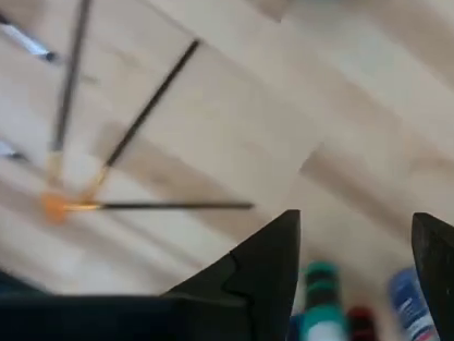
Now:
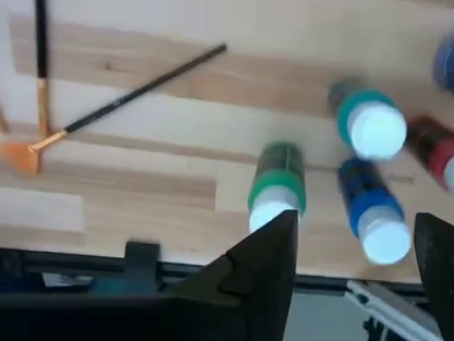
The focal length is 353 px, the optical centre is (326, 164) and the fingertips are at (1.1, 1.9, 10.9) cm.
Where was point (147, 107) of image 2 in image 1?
[174, 218]
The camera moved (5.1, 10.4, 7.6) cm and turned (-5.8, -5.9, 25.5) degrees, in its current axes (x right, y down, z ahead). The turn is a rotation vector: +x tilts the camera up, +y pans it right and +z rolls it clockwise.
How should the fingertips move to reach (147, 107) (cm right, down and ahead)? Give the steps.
Same point in image 1: (174, 218)
Lens distortion: small
Corrected for the turn = (174, 218) rotated by (5.8, 5.9, -25.5) degrees = (245, 231)
Parallax in y = 231 - 107 = 124 px
Pixels from centre = 231 - 164 = 67 px
Depth = (focal length · move down - pixels from centre · move ahead) / parallax = (353 · 10.4 - 67 · 7.6) / 124 = (3671.2 - 509.2) / 124 = 3162 / 124 = 25.5 cm
Right of the camera = (x - centre x) · depth / focal length = (147 - 326) · 25.5 / 353 = -12.9 cm
Down from the camera = (y - centre y) · depth / focal length = (107 - 164) · 25.5 / 353 = -4.1 cm
From the fingertips = (right, down, depth) - fingertips = (-12.9, -4.1, 25.5) - (1.1, 1.9, 10.9) = (-14.0, -6.0, 14.6) cm
Between the fingers? no
